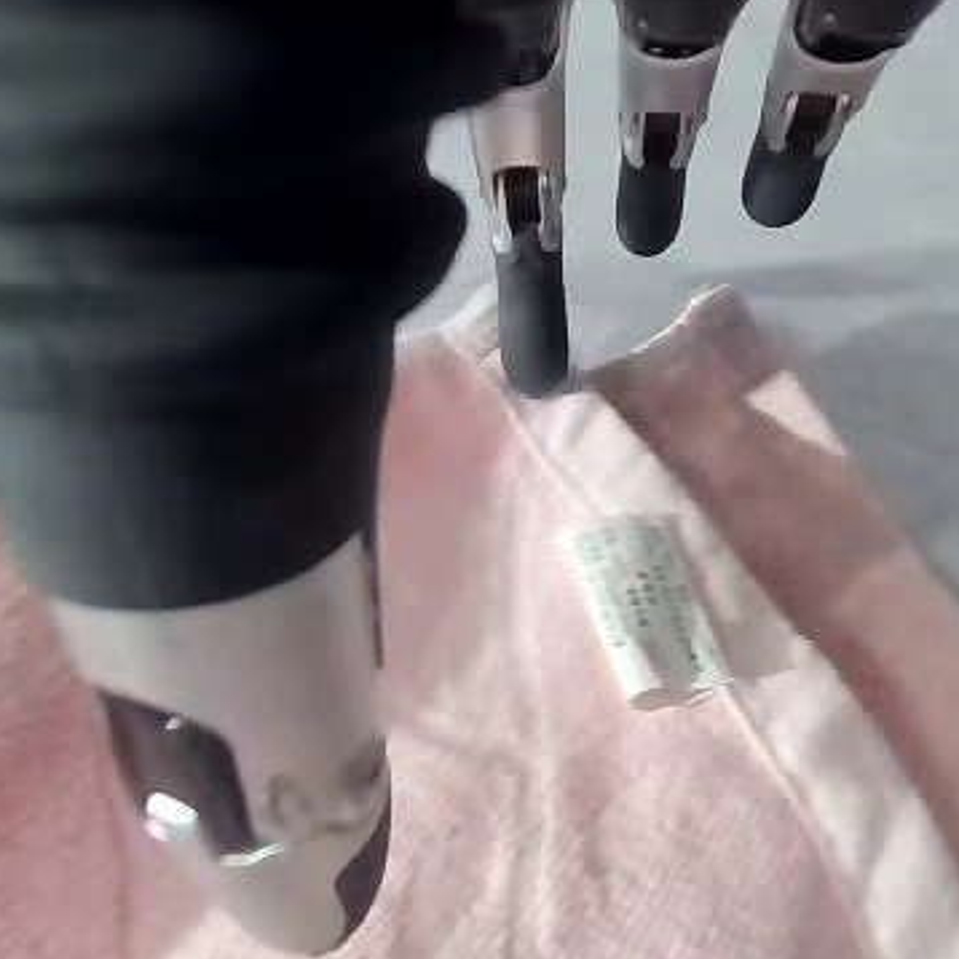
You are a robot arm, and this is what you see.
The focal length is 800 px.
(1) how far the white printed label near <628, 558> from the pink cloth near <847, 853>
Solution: 0.08 meters
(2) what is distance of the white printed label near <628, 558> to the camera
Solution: 0.18 meters
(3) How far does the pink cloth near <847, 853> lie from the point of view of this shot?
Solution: 0.17 meters
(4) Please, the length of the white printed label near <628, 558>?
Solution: 0.04 meters
